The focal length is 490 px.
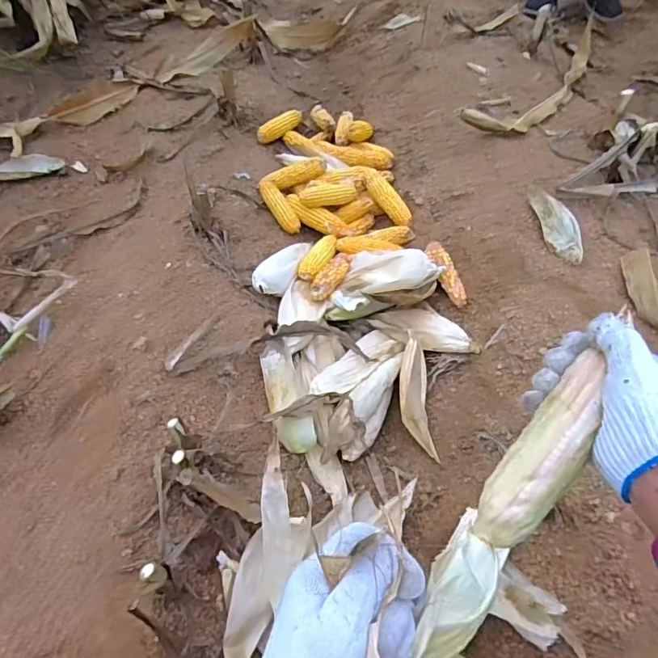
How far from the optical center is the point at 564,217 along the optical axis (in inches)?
35.66

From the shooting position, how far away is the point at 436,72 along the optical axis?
1.333 metres

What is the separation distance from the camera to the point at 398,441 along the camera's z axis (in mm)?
847

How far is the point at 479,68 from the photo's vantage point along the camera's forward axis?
1.313 meters

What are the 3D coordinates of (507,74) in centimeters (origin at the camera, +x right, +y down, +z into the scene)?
(47.4, -67.6, 130.3)

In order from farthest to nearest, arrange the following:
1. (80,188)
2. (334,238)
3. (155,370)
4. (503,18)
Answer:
(503,18), (80,188), (334,238), (155,370)

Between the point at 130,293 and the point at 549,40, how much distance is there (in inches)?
52.60

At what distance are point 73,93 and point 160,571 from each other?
1314 mm

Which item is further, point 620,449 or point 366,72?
point 366,72

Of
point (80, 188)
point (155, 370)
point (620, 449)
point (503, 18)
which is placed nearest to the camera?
point (620, 449)

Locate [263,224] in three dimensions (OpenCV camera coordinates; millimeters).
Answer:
(-149, -236, 1106)

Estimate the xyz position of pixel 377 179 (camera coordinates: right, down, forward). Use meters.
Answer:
(0.112, -0.341, 1.120)

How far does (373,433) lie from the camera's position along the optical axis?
0.826m

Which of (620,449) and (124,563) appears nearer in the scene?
(620,449)

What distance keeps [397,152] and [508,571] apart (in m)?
0.992

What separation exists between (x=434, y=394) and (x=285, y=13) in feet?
5.223

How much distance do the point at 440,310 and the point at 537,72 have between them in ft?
2.688

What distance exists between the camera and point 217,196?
1114mm

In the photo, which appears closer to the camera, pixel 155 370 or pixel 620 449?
pixel 620 449

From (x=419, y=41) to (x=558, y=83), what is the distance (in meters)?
0.418

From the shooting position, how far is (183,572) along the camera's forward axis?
0.667 meters

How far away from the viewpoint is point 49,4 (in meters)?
1.399

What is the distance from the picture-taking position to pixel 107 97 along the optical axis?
53.25 inches
